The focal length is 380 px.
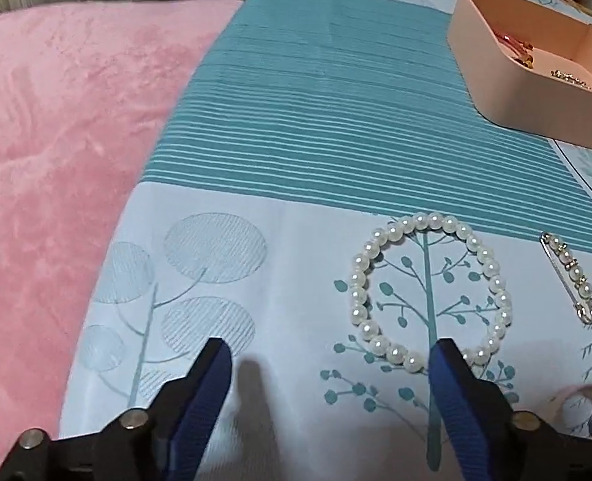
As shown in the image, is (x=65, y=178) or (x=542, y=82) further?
(x=65, y=178)

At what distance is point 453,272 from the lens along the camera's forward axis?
6.11 inches

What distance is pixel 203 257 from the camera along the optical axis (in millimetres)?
155

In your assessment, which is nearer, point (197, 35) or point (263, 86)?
point (263, 86)

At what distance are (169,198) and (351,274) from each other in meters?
0.09

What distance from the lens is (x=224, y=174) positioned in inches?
6.93

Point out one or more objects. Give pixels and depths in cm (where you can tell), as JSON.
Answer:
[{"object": "pink box", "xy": [561, 105], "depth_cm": 17.7}, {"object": "white pearl bracelet", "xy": [374, 240]}]

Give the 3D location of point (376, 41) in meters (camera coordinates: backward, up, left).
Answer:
(-0.237, 0.142, -0.055)

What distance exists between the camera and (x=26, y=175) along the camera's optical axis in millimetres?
333

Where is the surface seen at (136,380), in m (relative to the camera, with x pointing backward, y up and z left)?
(-0.130, -0.053, 0.063)

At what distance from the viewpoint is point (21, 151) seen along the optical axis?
0.35 m

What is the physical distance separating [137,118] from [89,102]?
84 millimetres

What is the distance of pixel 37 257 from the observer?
0.29 m

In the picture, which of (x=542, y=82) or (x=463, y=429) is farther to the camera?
(x=542, y=82)

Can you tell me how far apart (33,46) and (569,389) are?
0.76m

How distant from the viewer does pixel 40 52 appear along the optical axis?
1.433 ft

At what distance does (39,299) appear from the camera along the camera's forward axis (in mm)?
271

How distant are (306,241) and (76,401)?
0.12m
